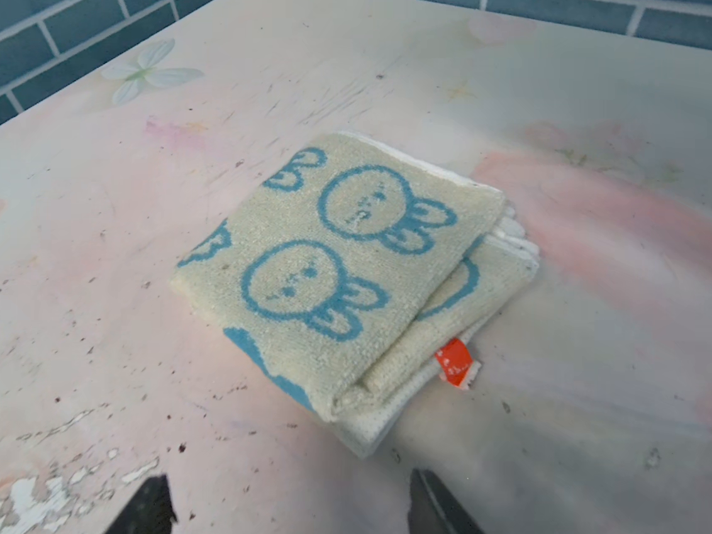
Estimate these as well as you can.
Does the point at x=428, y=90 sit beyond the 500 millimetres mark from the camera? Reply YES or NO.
NO.
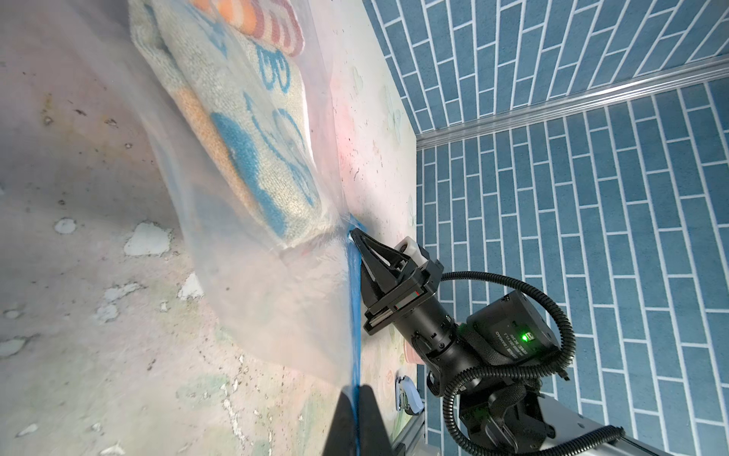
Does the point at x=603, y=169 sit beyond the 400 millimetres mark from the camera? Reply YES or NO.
YES.
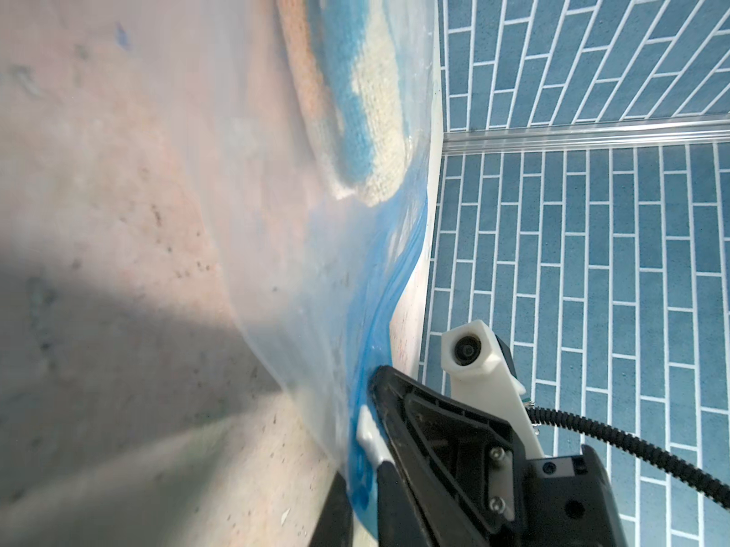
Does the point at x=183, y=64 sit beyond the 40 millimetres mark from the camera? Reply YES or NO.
YES.
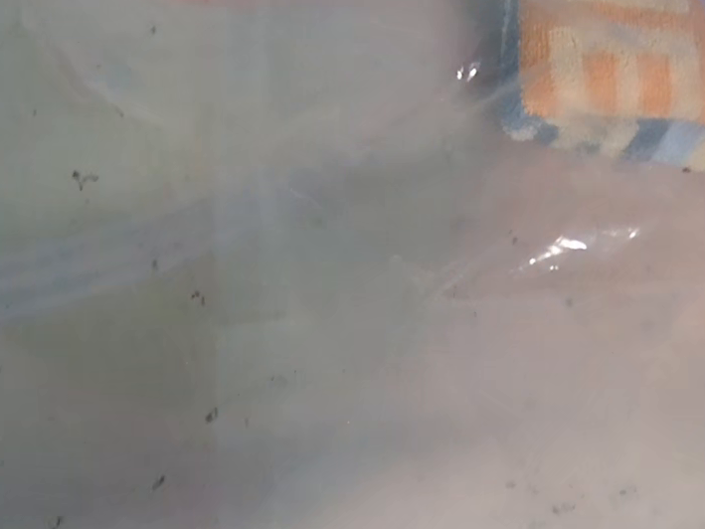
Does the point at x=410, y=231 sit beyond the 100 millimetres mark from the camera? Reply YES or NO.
YES.
